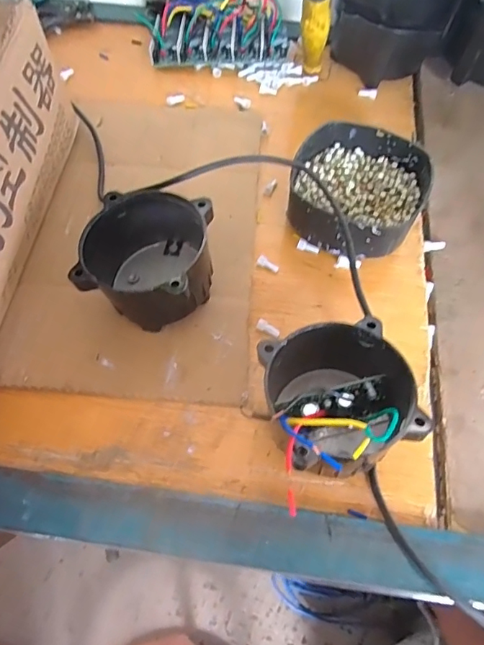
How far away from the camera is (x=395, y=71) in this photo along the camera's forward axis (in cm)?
54.3

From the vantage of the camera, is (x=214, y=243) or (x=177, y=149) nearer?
(x=214, y=243)

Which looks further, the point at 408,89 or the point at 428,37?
the point at 408,89

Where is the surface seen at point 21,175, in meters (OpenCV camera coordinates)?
(-0.174, -0.116, 0.372)

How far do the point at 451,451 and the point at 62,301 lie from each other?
33.4 centimetres

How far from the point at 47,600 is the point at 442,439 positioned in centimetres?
92.9

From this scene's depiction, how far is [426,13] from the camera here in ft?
1.607

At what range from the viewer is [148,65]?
1.914 feet

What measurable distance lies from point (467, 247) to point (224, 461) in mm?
301

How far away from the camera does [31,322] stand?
15.28 inches

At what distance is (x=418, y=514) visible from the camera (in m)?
0.328

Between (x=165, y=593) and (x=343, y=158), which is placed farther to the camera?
(x=165, y=593)

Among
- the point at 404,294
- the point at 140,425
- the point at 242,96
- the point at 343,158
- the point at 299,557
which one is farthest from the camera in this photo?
the point at 242,96

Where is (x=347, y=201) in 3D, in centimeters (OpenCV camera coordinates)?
(9.6, -11.0, 42.9)

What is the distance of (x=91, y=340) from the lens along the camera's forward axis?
1.262 ft

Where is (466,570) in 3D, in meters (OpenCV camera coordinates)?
(0.148, 0.164, 0.311)

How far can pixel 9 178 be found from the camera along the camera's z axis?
0.358 meters

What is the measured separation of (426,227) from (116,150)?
0.324 m

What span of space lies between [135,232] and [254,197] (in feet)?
0.438

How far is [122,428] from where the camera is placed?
0.354m

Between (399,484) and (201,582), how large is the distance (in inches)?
30.74

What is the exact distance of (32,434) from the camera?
34.9cm

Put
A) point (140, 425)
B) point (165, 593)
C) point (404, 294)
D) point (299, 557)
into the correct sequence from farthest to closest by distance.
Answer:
point (165, 593), point (404, 294), point (140, 425), point (299, 557)
